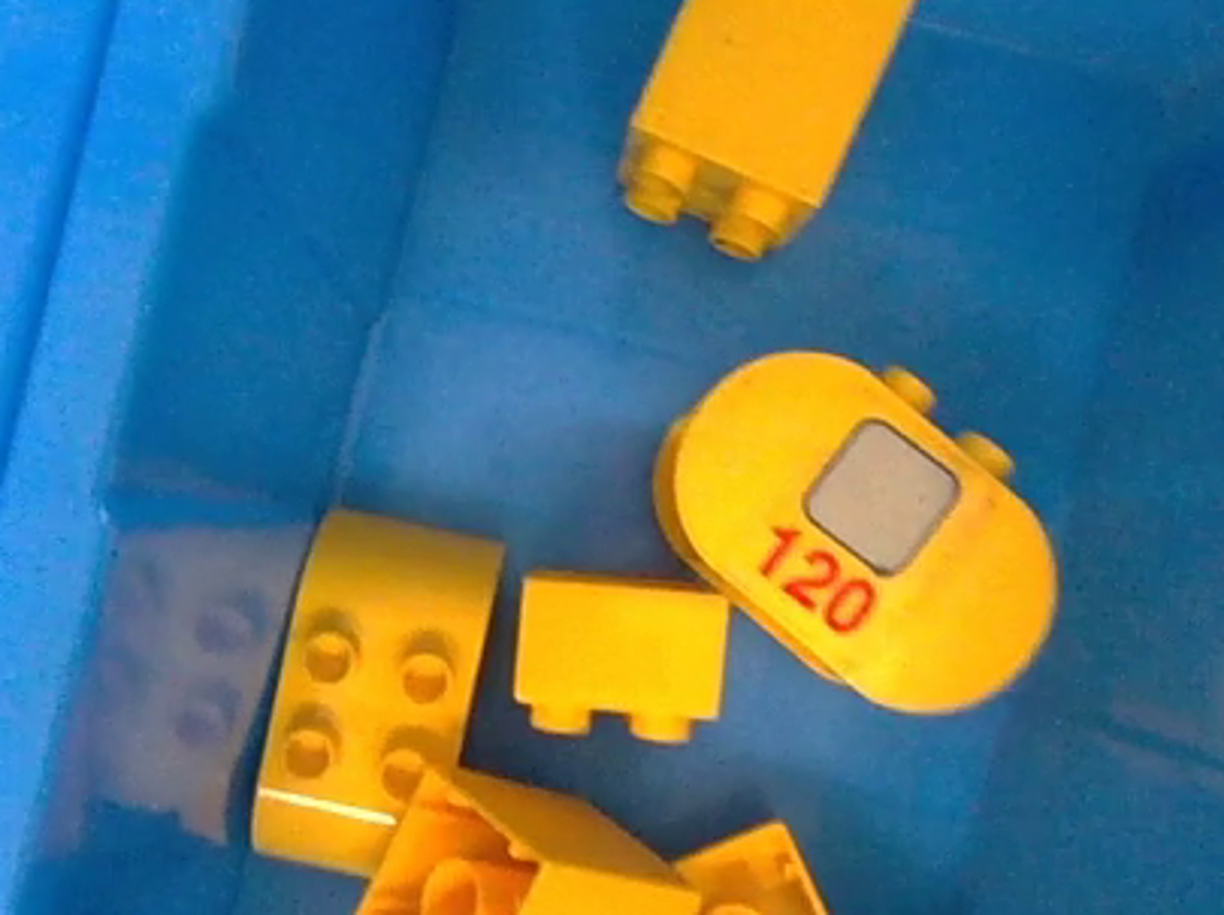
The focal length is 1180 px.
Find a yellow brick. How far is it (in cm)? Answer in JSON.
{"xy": [790, 25], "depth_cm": 17.6}
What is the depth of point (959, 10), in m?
0.201
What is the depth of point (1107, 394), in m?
0.198
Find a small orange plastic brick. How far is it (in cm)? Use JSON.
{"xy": [515, 880], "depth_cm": 17.8}
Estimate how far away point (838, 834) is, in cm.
21.0
